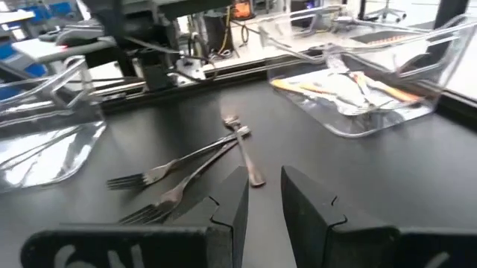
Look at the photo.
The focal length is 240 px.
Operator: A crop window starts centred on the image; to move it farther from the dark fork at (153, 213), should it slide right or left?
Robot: Right
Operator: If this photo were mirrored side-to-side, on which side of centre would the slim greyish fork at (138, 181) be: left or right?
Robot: Right
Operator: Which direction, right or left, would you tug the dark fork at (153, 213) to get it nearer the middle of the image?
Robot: Right
